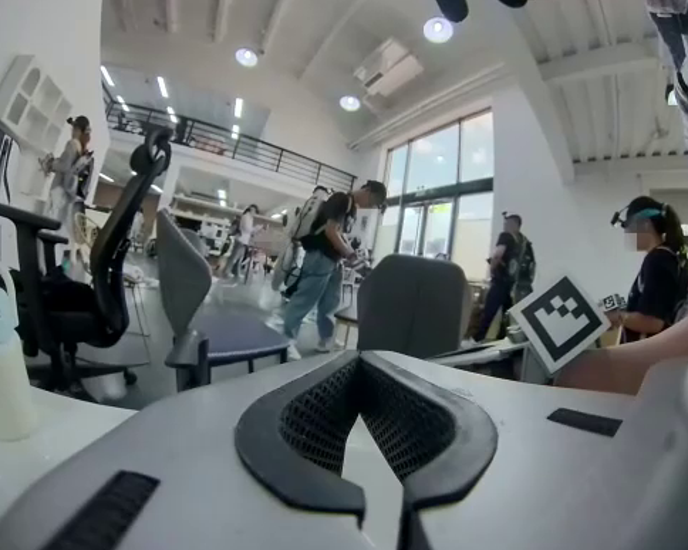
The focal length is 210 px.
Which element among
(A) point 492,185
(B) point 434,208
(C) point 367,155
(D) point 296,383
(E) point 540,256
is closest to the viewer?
(D) point 296,383

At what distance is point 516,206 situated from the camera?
2.654 meters

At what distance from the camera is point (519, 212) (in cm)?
262.4

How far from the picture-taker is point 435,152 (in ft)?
14.126

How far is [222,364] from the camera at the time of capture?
0.607 m

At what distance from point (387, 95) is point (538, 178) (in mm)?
4225

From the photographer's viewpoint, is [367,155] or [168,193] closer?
[168,193]

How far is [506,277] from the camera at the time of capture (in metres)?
2.052

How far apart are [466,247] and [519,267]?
1849mm

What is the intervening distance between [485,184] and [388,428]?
4481 millimetres

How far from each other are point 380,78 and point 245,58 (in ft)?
10.207

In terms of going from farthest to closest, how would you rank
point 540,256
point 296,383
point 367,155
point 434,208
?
point 367,155 → point 434,208 → point 540,256 → point 296,383

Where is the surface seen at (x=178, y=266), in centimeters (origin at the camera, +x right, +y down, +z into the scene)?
(-43.0, -1.1, 48.7)

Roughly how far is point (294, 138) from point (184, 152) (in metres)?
2.862

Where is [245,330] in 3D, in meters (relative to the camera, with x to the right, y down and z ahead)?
(-0.382, 0.222, 0.803)

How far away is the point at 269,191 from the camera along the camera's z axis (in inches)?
205.19

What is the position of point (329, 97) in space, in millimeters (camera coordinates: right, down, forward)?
(-496, -5150, 5006)

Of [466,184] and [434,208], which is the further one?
[434,208]

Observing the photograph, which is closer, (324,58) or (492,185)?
(492,185)

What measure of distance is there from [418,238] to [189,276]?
475.5cm

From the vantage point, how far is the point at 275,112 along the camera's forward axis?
459.4 cm

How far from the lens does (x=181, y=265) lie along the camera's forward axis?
0.489 m

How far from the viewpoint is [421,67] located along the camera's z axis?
313.6cm
